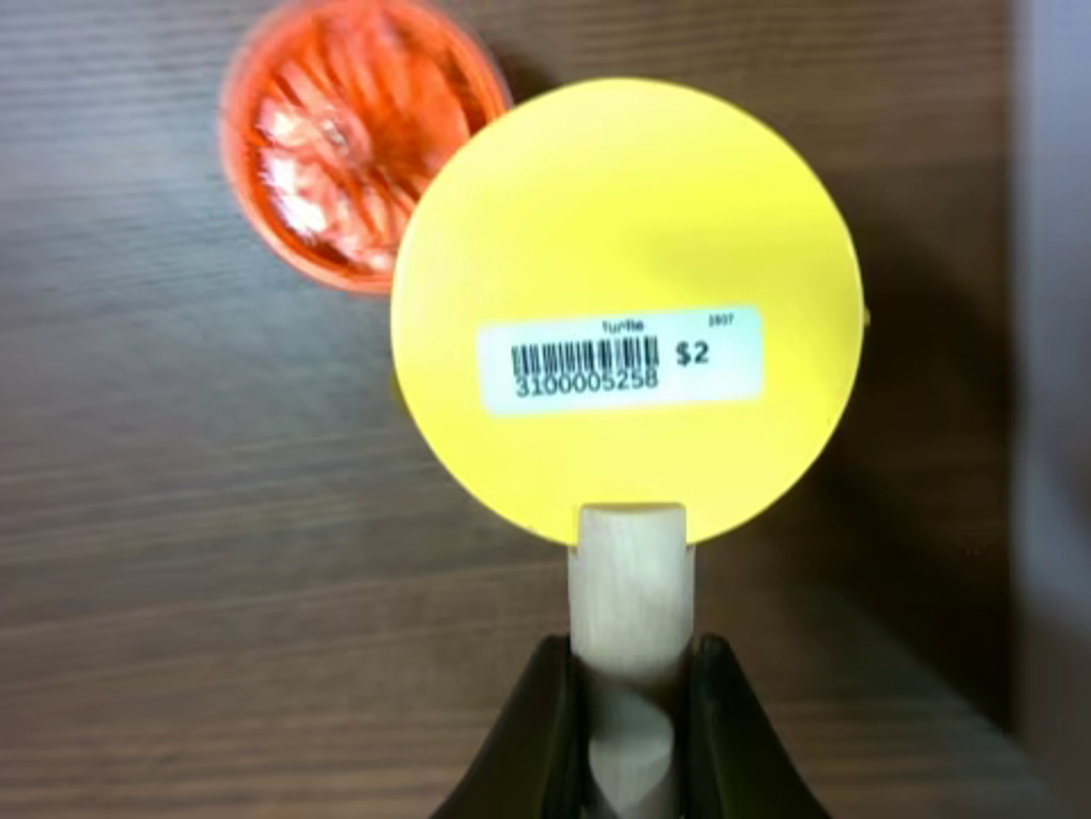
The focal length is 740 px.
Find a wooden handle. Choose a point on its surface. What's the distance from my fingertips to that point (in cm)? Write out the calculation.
Where the fingertips would meet: pixel (633, 672), depth ≈ 9.5 cm
Wooden handle: pixel (630, 560), depth ≈ 8.1 cm
Ahead = object depth − fingertip depth = 8.1 − 9.5 = -1.4 cm
Right of the fingertips ≈ 0.0 cm
Down from the fingertips ≈ -1.7 cm
Straight-line distance = √(ahead² + right² + down²) = √((-1.4)² + 0.0² + (-1.7)²) = 2.2 cm
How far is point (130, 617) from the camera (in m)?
0.171
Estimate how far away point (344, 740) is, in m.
0.178
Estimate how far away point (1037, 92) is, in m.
0.150
